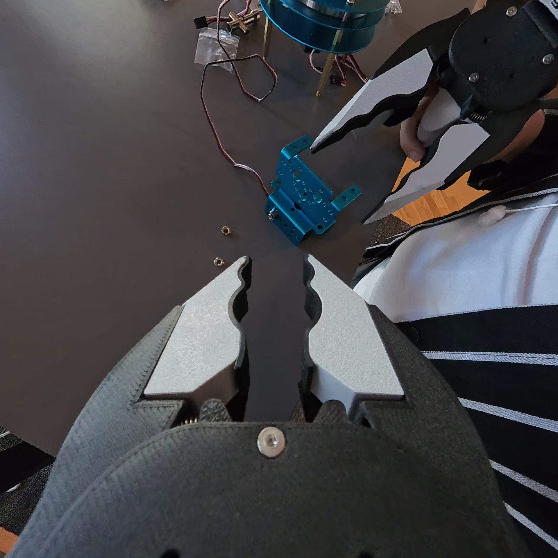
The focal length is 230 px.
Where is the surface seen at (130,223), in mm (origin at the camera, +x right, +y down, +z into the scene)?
(-115, -43, 181)

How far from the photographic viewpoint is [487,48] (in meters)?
0.161

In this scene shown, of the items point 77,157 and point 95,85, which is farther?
point 95,85

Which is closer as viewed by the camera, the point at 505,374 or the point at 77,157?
the point at 505,374

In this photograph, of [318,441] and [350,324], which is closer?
[318,441]

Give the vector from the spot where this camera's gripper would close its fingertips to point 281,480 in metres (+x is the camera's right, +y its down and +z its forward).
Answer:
(0.001, 0.053, -0.108)

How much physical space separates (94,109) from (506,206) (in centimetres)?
36.5

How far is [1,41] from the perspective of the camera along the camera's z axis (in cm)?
20.2

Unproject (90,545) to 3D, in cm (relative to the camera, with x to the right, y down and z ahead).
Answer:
(-3.1, 4.3, 3.8)

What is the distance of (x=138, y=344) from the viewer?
7.8cm

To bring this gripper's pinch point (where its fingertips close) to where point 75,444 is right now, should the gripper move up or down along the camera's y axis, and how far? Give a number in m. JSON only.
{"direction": "down", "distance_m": 0.052}

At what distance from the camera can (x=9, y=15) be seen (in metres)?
0.211

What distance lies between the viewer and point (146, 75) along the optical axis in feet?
0.734

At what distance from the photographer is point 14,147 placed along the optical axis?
179 millimetres

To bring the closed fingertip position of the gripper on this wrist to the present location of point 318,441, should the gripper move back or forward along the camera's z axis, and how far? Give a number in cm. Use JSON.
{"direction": "back", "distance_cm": 10.2}

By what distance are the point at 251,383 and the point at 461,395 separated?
14.9 centimetres

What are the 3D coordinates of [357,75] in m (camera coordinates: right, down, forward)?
(0.096, -0.250, 0.288)

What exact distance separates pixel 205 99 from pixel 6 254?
20.8 centimetres

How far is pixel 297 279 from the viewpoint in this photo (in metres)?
0.197

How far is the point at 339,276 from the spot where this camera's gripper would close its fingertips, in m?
0.077

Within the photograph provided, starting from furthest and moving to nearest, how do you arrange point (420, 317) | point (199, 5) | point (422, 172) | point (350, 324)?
point (199, 5)
point (420, 317)
point (422, 172)
point (350, 324)

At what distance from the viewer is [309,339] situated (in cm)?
7.9

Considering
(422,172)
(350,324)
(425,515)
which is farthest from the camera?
(422,172)

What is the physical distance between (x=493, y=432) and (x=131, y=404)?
8.00 inches

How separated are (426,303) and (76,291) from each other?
0.272 metres

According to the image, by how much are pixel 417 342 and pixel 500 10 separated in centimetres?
24.0

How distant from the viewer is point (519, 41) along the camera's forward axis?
157mm
